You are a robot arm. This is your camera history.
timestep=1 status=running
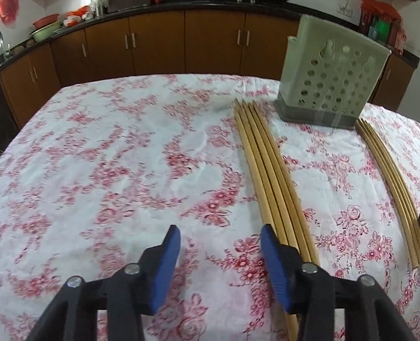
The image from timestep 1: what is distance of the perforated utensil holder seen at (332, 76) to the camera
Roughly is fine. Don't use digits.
Nineteen centimetres
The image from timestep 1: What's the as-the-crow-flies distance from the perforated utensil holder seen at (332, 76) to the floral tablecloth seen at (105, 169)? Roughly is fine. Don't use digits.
Twenty-seven centimetres
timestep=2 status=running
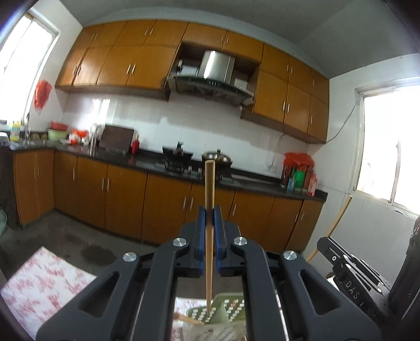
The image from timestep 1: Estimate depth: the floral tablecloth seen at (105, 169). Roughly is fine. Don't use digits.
Eighteen centimetres
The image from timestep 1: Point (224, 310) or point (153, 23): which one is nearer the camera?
Point (224, 310)
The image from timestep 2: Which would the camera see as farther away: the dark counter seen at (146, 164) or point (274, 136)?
Point (274, 136)
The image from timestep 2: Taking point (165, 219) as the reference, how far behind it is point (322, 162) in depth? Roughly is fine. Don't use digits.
Thirty-seven centimetres
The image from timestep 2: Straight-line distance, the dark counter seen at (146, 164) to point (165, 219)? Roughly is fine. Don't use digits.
Fifty centimetres
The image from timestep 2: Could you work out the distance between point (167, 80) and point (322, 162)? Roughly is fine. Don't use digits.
One hundred ninety-eight centimetres
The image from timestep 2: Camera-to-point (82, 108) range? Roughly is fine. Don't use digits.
One hundred fifty-three centimetres
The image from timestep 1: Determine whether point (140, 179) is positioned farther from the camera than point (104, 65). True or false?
False
